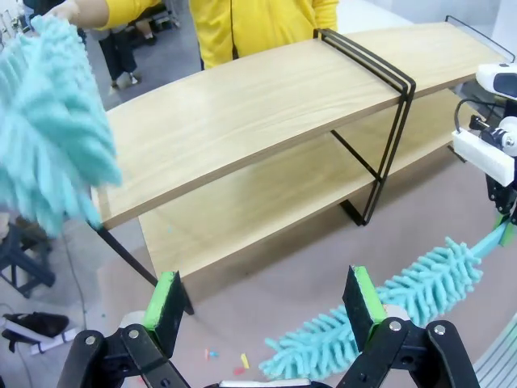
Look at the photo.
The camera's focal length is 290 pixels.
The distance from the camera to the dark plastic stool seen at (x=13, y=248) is 1.251 m.
